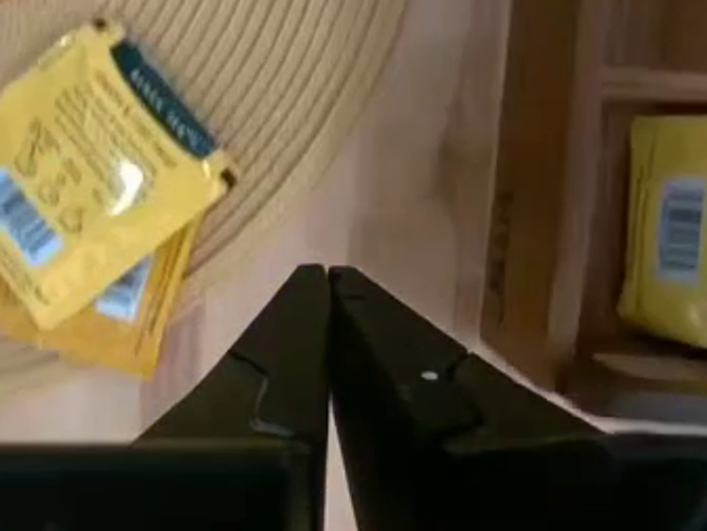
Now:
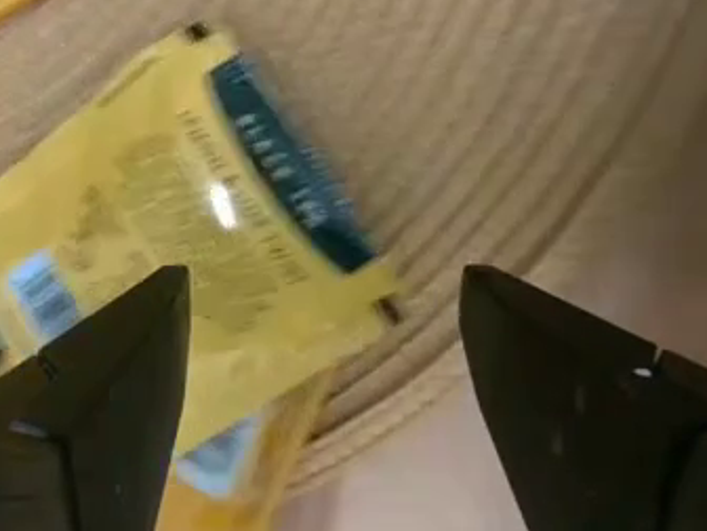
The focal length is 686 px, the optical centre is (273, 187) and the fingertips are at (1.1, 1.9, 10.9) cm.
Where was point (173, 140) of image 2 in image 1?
[91, 87]
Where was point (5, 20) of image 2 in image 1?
out of view
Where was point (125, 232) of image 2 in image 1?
[59, 148]
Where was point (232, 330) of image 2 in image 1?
[132, 203]
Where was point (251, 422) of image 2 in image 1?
[147, 262]
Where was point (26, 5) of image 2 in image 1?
out of view
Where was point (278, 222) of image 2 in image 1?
[159, 132]
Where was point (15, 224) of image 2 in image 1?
out of view
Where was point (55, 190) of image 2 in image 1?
[10, 125]
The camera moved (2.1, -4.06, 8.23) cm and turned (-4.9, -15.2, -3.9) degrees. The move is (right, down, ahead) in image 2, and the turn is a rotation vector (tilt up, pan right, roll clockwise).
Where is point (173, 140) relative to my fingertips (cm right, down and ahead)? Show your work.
Same point in image 1: (91, 87)
Lens distortion: small
With the camera's turn undone = (91, 87) rotated by (4.9, 15.2, 3.9) degrees = (285, 24)
Parallax in y = 24 - 140 = -116 px
Pixels from centre = 24 - 187 = -163 px
Depth = (focal length * move down - pixels from centre * move ahead) / parallax = (686 * (-4.06) - (-163) * 8.23) / (-116) = (-2785.16 - (-1341.49)) / (-116) = -1443.67 / (-116) = 12.4 cm
Right of the camera = (x - centre x) * depth / focal length = (173 - 273) * 12.4 / 686 = -1.8 cm
Down from the camera = (y - centre y) * depth / focal length = (140 - 187) * 12.4 / 686 = -0.8 cm
From the fingertips = (right, down, depth) - fingertips = (-1.8, -0.8, 12.4) - (1.1, 1.9, 10.9) = (-2.9, -2.7, 1.5) cm
Is that point where the fingertips would close? no
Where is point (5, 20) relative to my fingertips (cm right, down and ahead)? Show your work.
Same point in image 1: out of view, so can't triangulate
Depth by eye ~ 14.4 cm
Right of the camera = (x - centre x) * depth / focal length = (5 - 273) * 14.4 / 686 = -5.6 cm
Down from the camera = (y - centre y) * depth / focal length = (20 - 187) * 14.4 / 686 = -3.5 cm
From the fingertips = (right, down, depth) - fingertips = (-5.6, -3.5, 14.4) - (1.1, 1.9, 10.9) = (-6.7, -5.4, 3.5) cm
Is that point where the fingertips would close? no
